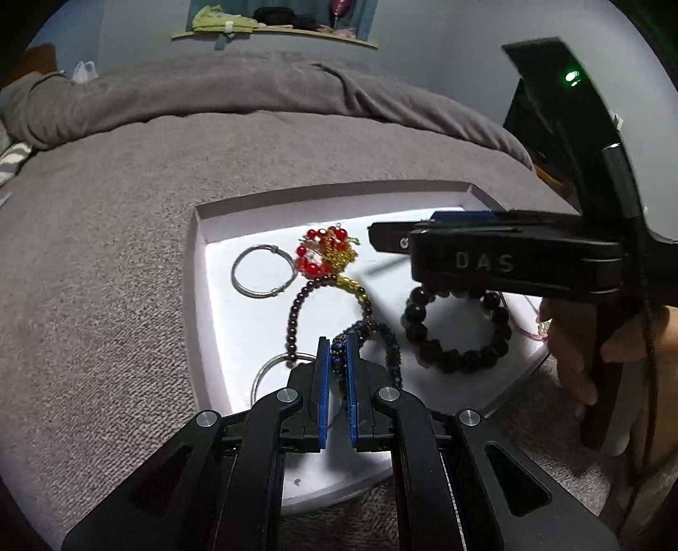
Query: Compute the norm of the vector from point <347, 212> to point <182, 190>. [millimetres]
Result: approximately 173 millimetres
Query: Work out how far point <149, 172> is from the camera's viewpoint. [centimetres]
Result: approximately 24.3 centimetres
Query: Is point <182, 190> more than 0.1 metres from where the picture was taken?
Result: yes
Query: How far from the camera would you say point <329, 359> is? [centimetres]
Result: approximately 10.4 centimetres
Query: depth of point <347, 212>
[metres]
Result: approximately 0.226 metres
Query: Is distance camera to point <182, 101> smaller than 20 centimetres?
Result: no
